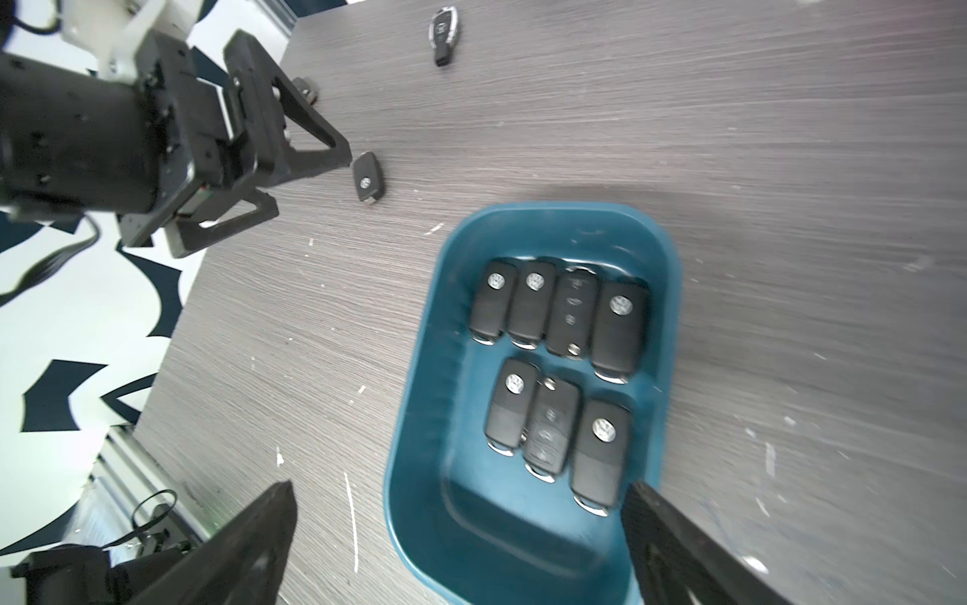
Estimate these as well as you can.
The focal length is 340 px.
### After a quarter turn clockwise, is the car key seen at (369, 178) below or above the key fobs?
Above

### If this shot were displayed unmirrored, unlike a selfie preview, is the key fobs on the left or right of the car key seen at (369, 178)?
Right

